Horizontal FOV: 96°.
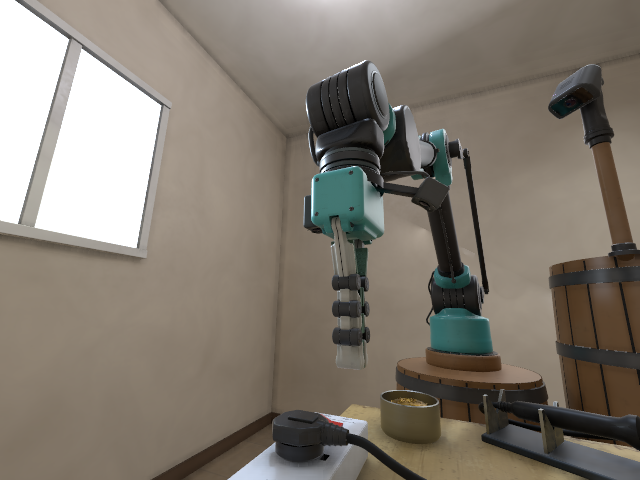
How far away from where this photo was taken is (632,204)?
5.629ft

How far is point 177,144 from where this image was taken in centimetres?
166.4

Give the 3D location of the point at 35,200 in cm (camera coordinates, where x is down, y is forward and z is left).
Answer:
(-14.3, 104.1, 102.7)

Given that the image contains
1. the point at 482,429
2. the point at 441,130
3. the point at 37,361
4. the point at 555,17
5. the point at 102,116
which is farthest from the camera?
the point at 555,17

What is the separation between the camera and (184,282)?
1.639m

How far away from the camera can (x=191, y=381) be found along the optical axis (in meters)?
1.635

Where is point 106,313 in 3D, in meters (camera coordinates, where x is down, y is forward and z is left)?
(0.319, 1.254, 0.927)

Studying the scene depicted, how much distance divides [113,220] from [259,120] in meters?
1.549

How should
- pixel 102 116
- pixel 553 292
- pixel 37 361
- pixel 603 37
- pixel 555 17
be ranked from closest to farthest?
pixel 553 292 < pixel 37 361 < pixel 102 116 < pixel 555 17 < pixel 603 37

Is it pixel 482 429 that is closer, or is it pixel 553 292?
pixel 482 429

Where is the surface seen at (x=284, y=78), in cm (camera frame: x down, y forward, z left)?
(-120.0, 214.4, 26.4)

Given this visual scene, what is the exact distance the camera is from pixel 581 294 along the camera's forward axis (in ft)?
2.216

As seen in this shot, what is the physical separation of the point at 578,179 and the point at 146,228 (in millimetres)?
2570

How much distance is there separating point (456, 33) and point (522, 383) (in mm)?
1979

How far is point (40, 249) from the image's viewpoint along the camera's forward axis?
1.064m

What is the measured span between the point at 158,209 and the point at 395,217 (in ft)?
5.338

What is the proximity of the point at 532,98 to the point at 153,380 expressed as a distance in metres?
2.971

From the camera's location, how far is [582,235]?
177.7 centimetres

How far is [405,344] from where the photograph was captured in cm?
203.6

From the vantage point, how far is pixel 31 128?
106.0 cm

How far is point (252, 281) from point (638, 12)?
286.8 cm

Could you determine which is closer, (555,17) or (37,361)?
(37,361)
